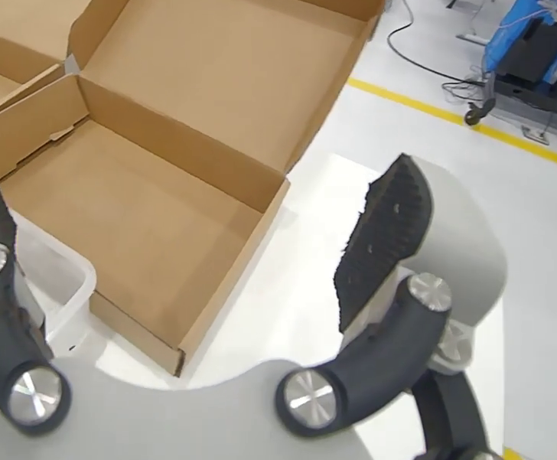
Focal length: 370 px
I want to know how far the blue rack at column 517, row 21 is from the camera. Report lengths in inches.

Roughly 73.3 in.

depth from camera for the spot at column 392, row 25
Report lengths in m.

That's 2.545 m.

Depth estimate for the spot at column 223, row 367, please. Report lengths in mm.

Estimated at 342 mm.

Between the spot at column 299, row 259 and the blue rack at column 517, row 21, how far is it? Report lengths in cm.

Just about 214.0 cm.

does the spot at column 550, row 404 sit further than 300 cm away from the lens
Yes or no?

No

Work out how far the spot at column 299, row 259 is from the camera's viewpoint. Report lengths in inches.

Maybe 16.9 in.

